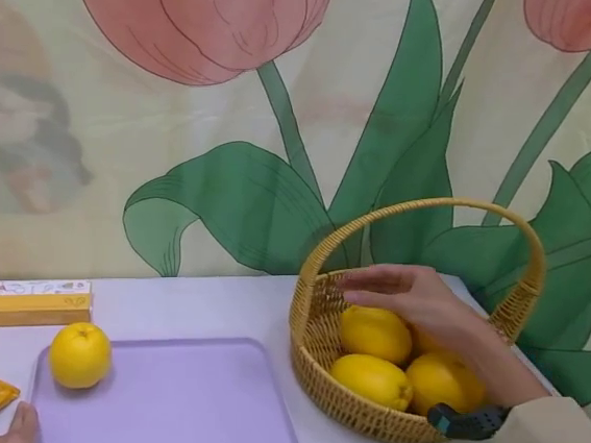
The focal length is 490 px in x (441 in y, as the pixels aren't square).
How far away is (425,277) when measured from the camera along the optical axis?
616 mm

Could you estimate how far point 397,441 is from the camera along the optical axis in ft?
1.981

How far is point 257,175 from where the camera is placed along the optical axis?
2.330ft

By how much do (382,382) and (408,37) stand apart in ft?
1.456

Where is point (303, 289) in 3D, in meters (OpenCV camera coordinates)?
(0.006, 0.084, 0.570)

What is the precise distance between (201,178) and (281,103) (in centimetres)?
15.2

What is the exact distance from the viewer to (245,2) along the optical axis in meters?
0.552

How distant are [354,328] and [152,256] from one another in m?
0.310

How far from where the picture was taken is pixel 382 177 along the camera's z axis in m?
0.760

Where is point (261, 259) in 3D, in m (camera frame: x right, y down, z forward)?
(-0.057, 0.069, 0.825)

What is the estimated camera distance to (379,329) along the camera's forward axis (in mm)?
646

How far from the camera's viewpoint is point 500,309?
68.1cm

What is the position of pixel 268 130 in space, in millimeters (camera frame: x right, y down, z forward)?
(-37, -135, 670)

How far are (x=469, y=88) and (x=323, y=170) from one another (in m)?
0.226

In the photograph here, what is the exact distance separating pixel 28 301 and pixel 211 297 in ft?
0.885

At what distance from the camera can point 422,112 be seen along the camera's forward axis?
704 millimetres

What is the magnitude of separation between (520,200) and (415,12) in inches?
13.57

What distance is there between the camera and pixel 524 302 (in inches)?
25.58
